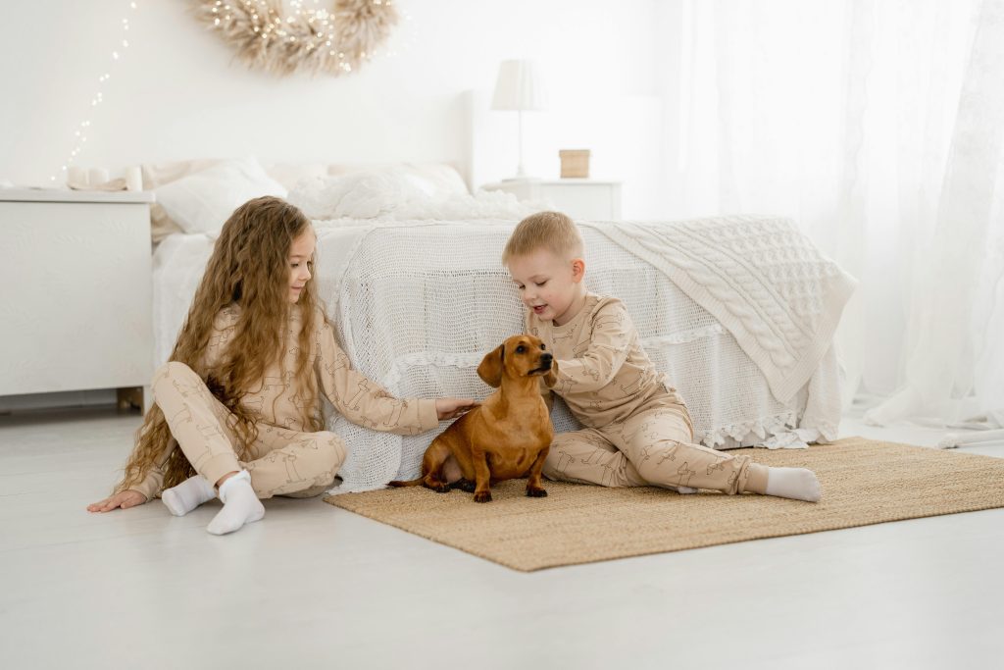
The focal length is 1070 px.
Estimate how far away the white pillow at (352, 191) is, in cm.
291.2
